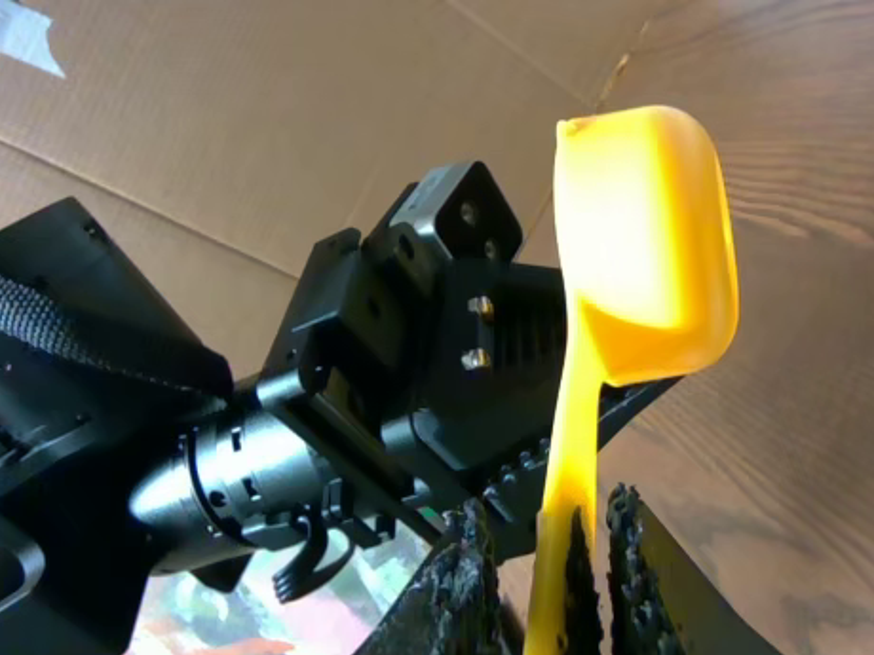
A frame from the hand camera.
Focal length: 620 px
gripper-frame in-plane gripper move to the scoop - 0.021 m to the right / 0.047 m up
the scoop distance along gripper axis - 0.051 m
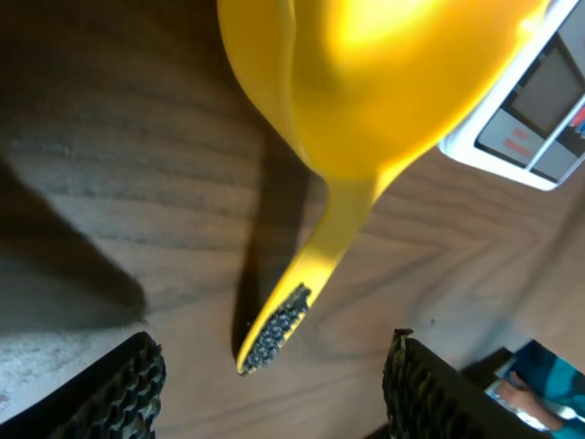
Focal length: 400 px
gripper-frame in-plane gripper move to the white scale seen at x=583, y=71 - 0.113 m to the right / 0.058 m up
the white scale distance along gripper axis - 0.083 m
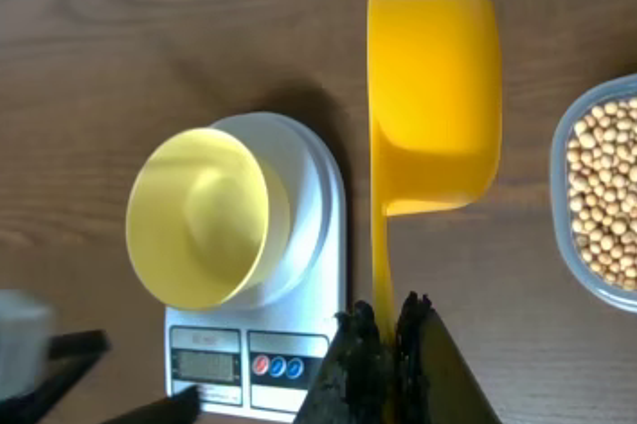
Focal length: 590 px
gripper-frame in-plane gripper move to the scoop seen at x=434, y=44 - 0.011 m to the right / 0.044 m up
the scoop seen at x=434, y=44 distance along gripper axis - 0.034 m
